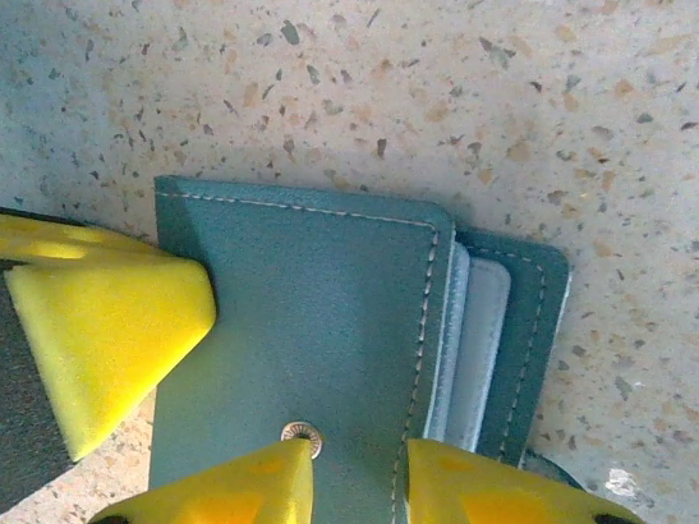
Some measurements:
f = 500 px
(1) Need to know the nearer one: point column 677, row 352 or point column 150, row 230.
[a] point column 150, row 230
[b] point column 677, row 352
Solution: b
(2) Need to know the nearer one: point column 316, row 179 or point column 649, row 65.
[a] point column 316, row 179
[b] point column 649, row 65
Solution: b
(3) Point column 649, row 65 from point column 150, row 230, distance?
[a] 11 cm
[b] 16 cm
Solution: a
(4) how far between point column 288, row 253 and point column 677, row 352
[a] 13 cm
[b] 7 cm
[c] 43 cm
[d] 24 cm
Solution: b
(5) Report the depth value at point column 584, row 311.
[a] 18 cm
[b] 9 cm
Solution: b
(6) i need the depth for point column 288, row 253
[a] 10 cm
[b] 19 cm
[c] 5 cm
[d] 37 cm
Solution: a
(7) What depth would a depth sensor at the camera report for point column 447, row 258?
[a] 9 cm
[b] 4 cm
[c] 6 cm
Solution: a
